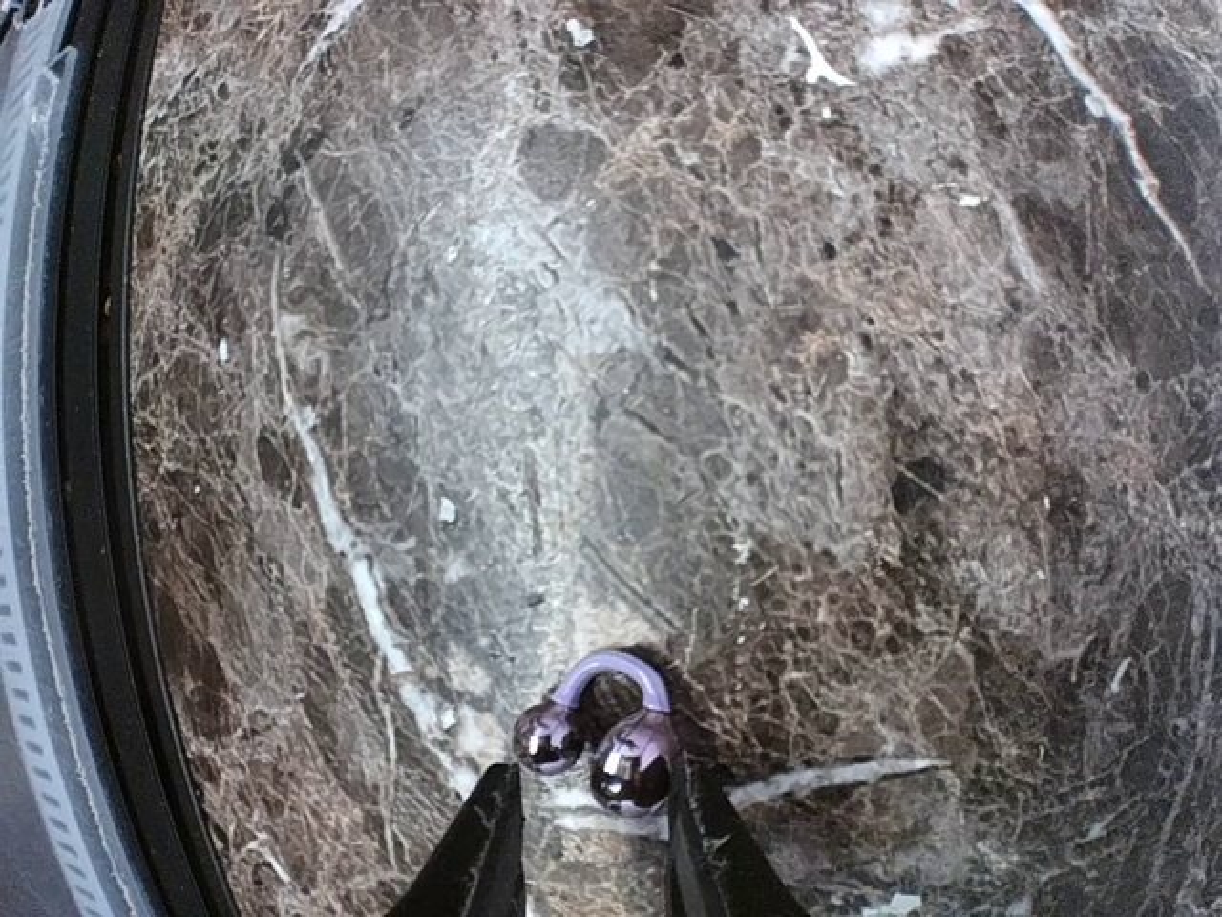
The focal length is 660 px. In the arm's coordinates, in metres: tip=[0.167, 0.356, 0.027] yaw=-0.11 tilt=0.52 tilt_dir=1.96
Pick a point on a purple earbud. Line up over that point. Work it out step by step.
Purple earbud: pixel (631, 778)
Where the gripper would land: (597, 788)
Offset right in the picture ≈ 0.006 m
Offset up in the picture ≈ 0.002 m
Picture right, in the arm's axes = (cos(yaw), sin(yaw)) = (cos(-0.11), sin(-0.11)) = (0.994, -0.110)
Picture up, in the arm's axes = (-sin(yaw), cos(yaw)) = (0.110, 0.994)
Move = offset right × picture right + offset up × picture up = 0.006 × (0.994, -0.110) + 0.002 × (0.110, 0.994) = (0.006, 0.001) m
New position = tip + move = (0.167, 0.356) + (0.006, 0.001) = (0.173, 0.357) m
Length of the move = √(0.006² + 0.001²) = 0.006 m
Lined up before the move (within 0.02 m)? 0.006 < 0.02, so yes
